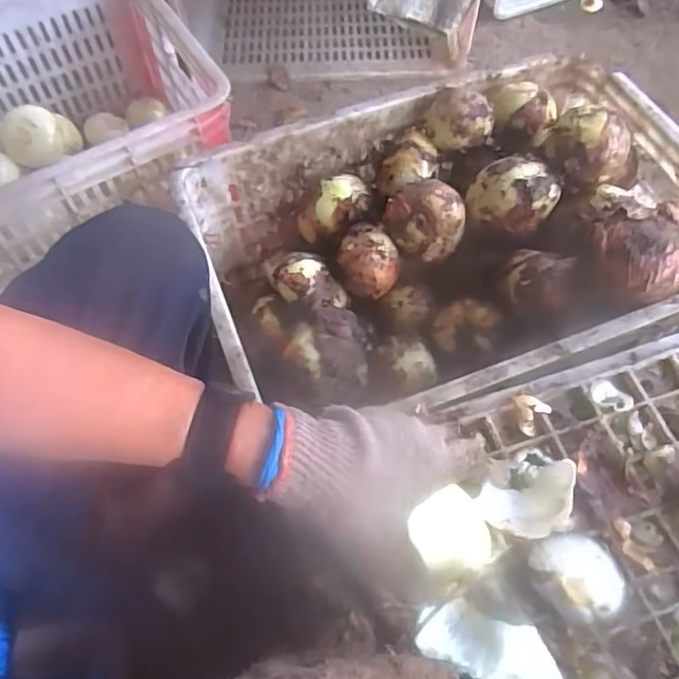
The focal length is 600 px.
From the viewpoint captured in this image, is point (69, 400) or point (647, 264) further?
point (647, 264)

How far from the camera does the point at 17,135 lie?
0.804 m

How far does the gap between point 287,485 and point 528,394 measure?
246 mm

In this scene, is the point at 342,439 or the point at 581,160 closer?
the point at 342,439

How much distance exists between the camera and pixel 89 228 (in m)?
0.434

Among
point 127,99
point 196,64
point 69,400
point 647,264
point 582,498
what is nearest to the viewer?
point 69,400

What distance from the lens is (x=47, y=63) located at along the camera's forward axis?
0.853 metres

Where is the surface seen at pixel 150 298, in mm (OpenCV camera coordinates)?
(-142, -30, 448)

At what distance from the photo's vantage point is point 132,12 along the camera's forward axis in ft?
2.763

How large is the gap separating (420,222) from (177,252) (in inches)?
10.56

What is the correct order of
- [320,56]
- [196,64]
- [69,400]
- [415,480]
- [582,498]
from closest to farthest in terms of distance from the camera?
1. [69,400]
2. [415,480]
3. [582,498]
4. [196,64]
5. [320,56]

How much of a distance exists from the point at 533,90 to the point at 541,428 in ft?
1.304

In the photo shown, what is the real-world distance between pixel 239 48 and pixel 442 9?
419 mm

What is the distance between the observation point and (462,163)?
2.448 ft

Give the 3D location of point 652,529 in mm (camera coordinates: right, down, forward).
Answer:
(227, 138, 433)

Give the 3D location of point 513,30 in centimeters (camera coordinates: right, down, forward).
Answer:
(34.1, -60.4, 116.6)

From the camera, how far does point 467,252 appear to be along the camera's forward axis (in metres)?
0.669

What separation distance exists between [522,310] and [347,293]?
188mm

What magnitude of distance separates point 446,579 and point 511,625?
8.0 cm

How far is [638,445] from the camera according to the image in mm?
466

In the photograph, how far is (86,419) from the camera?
294 millimetres

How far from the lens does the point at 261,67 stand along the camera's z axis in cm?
109.8

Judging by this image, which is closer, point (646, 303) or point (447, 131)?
point (646, 303)
